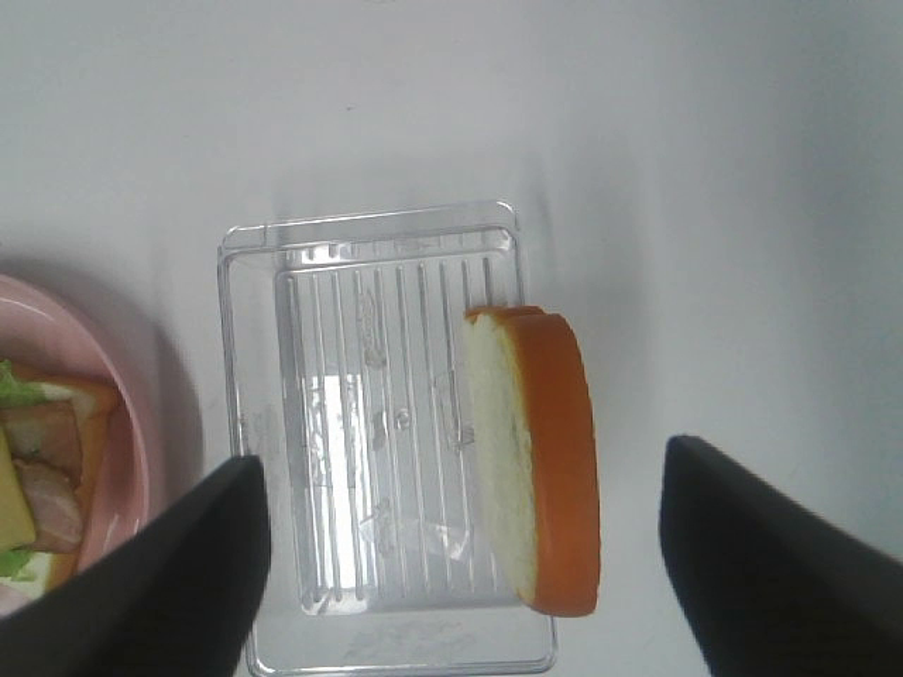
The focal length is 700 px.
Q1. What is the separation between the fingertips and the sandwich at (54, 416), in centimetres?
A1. roughly 27.8 cm

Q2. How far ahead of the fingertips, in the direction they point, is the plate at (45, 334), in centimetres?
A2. roughly 23.5 cm

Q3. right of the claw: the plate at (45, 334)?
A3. no

